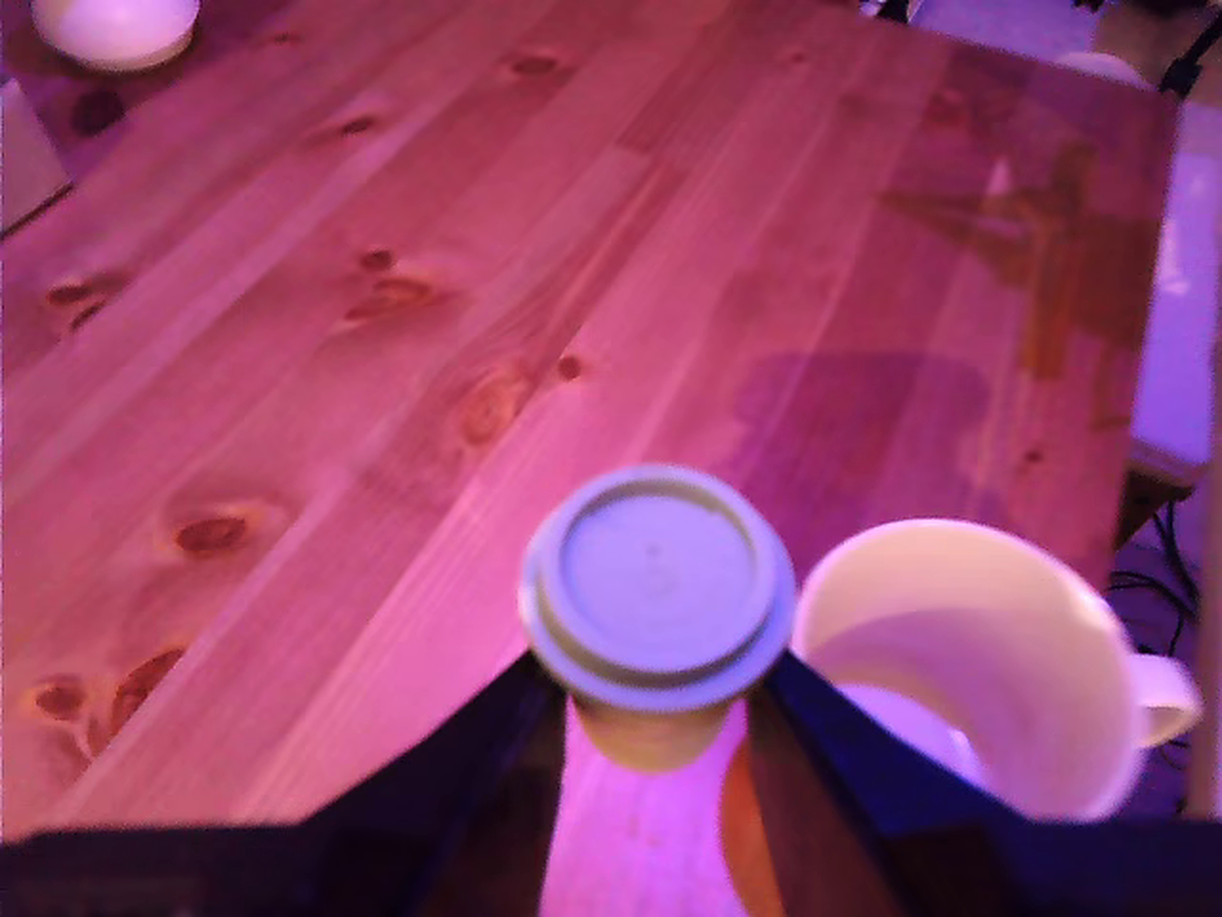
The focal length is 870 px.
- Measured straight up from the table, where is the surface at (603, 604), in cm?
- ~17.0 cm
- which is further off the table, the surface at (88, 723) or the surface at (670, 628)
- the surface at (670, 628)
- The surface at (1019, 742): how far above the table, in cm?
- ~2.7 cm
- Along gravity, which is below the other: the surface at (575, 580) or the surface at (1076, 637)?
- the surface at (1076, 637)
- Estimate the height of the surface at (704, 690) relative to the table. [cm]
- ~16.7 cm
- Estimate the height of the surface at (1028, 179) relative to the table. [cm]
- ~0.0 cm
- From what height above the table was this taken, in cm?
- ~26.9 cm
